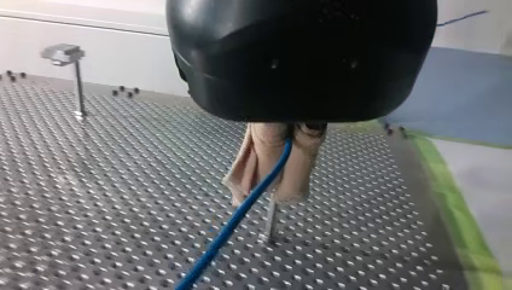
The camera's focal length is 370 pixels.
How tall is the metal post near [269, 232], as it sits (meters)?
~0.045 m
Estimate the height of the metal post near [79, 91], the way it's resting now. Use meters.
~0.084 m
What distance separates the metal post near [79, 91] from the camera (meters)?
~0.592 m
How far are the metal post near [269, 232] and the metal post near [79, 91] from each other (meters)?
~0.413 m
